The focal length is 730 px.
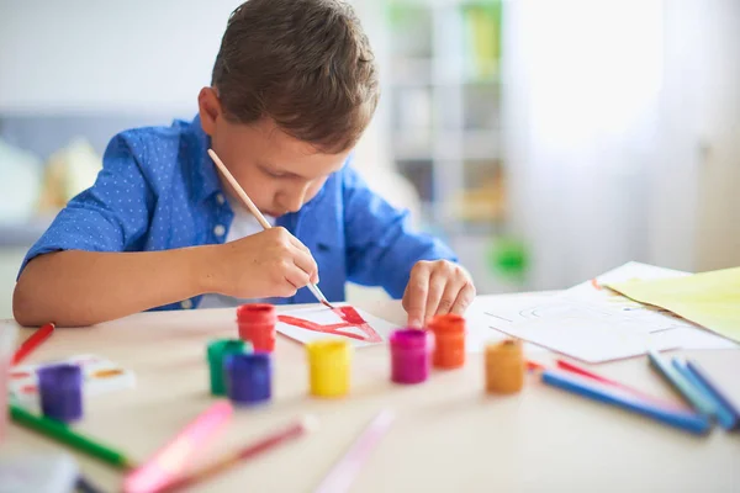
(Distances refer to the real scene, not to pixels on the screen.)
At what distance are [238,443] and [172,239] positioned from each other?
0.67 m

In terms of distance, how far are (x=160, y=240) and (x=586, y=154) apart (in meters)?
2.03

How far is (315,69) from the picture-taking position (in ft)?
3.07

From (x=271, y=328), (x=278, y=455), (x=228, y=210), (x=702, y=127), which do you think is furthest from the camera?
(x=702, y=127)

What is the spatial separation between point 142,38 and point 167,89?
0.65 ft

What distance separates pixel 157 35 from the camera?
264 cm

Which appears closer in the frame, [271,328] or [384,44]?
[271,328]

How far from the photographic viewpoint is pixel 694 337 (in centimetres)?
77

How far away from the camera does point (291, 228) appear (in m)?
1.17

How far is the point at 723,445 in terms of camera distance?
0.48 m

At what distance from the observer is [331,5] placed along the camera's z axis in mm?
999

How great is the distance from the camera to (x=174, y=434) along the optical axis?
0.49 metres

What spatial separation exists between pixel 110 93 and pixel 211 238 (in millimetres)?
1741

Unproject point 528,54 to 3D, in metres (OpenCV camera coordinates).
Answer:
(0.60, -0.73, 2.75)

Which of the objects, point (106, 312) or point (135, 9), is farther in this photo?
point (135, 9)

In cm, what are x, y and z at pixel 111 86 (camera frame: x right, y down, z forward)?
(-93, -58, 262)

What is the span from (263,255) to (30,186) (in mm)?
1945

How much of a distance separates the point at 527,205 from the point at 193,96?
4.35 feet

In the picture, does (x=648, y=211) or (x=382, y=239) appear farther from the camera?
(x=648, y=211)

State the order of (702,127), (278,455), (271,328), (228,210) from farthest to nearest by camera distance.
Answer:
(702,127) > (228,210) > (271,328) > (278,455)

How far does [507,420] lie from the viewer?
1.70ft

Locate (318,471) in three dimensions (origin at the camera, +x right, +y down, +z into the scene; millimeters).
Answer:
(-30, 133, 431)

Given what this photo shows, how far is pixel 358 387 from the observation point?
60cm
